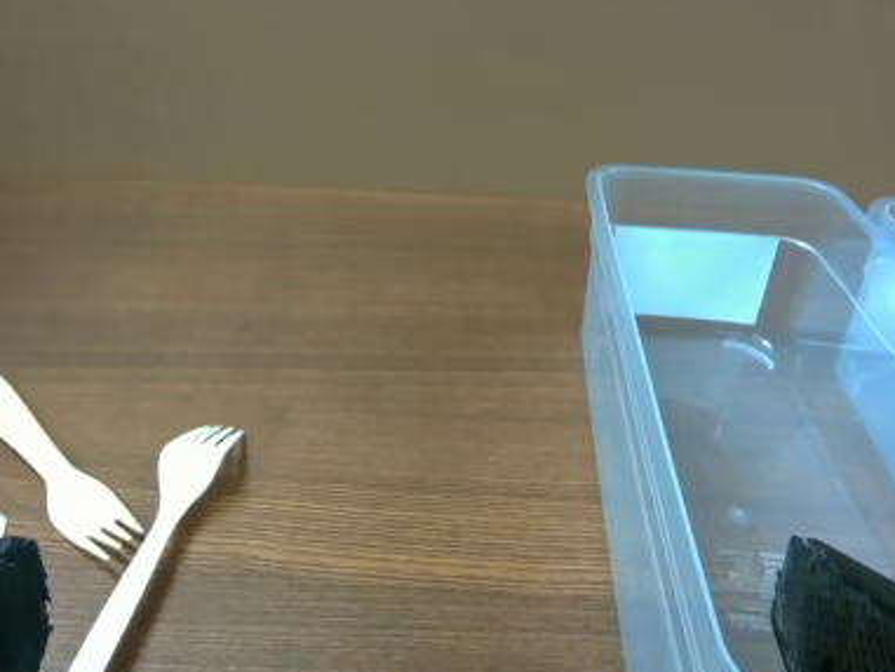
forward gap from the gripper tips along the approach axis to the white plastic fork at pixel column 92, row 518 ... 17.0 cm
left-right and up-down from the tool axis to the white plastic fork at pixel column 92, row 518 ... 13.2 cm to the left, 14.3 cm down
